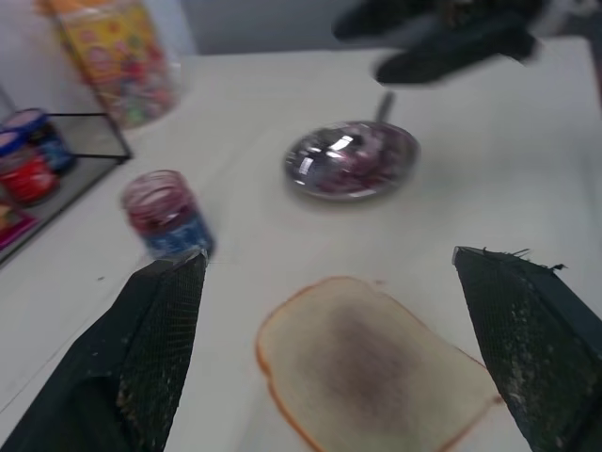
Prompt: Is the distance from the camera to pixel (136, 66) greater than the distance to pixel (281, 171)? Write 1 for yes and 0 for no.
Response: 1

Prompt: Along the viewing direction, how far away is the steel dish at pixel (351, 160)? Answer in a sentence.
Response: The distance from the camera to the steel dish at pixel (351, 160) is 40.9 centimetres.

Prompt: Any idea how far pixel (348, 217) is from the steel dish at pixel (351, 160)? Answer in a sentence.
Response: As the crow flies, pixel (348, 217) to the steel dish at pixel (351, 160) is 8.5 centimetres.

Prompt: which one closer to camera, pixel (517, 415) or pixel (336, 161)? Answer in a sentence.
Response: For pixel (517, 415) versus pixel (336, 161), closer to the camera is pixel (517, 415).

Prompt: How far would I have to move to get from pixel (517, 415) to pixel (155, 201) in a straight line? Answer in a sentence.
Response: In the real scene, pixel (517, 415) and pixel (155, 201) are separated by 28.7 centimetres, point to point.

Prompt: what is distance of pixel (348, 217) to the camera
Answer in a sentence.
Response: The distance between the lens and pixel (348, 217) is 35.5 centimetres.

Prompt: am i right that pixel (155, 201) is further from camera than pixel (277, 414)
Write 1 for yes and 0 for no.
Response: 1

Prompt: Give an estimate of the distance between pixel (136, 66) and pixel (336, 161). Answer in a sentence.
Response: In the real scene, pixel (136, 66) and pixel (336, 161) are separated by 38.1 centimetres, point to point.

